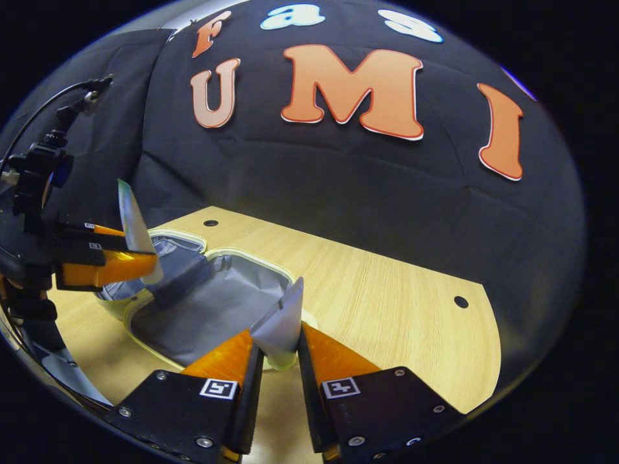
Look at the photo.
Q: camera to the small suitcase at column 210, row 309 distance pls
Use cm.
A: Close to 30.9 centimeters.
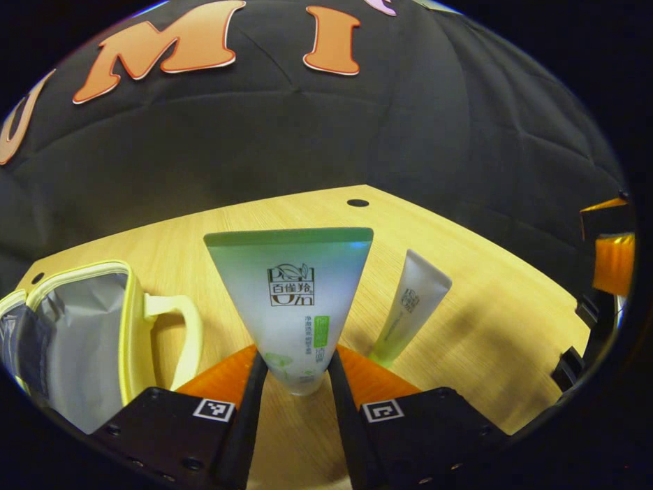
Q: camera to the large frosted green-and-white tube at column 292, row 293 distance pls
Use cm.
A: Close to 7.4 centimeters.
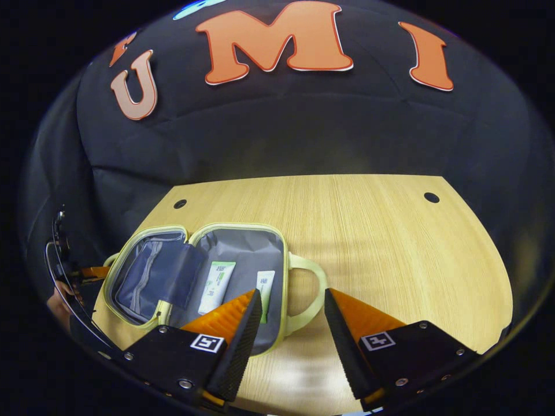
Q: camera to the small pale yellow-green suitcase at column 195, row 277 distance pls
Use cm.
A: Close to 30.9 centimeters.
